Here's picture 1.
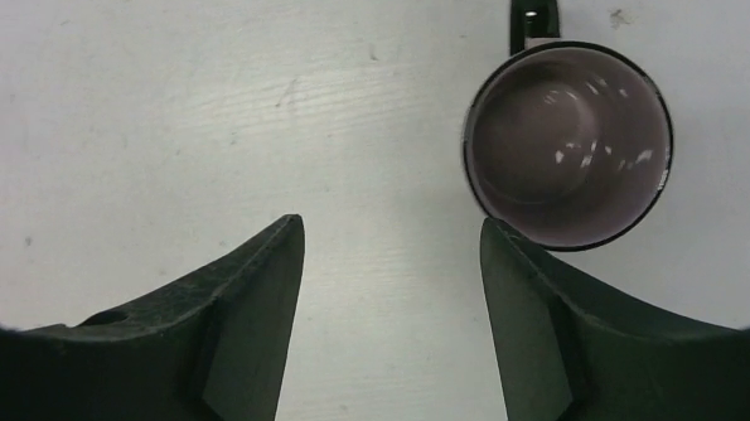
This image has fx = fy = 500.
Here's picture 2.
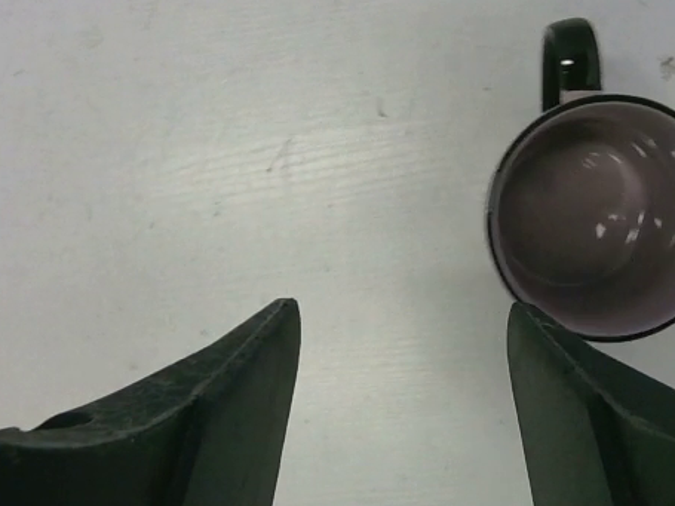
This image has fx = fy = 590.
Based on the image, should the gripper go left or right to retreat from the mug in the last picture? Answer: Left
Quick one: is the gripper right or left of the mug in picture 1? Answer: Left
